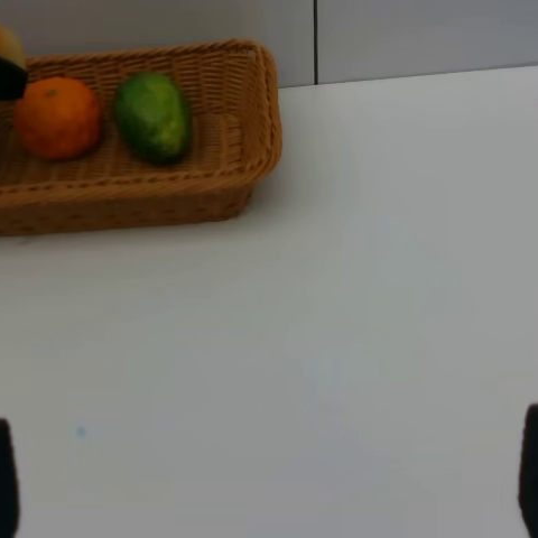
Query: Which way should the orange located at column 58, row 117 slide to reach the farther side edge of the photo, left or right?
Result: right
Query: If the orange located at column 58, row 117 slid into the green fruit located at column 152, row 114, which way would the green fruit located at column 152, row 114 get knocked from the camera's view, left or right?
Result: right
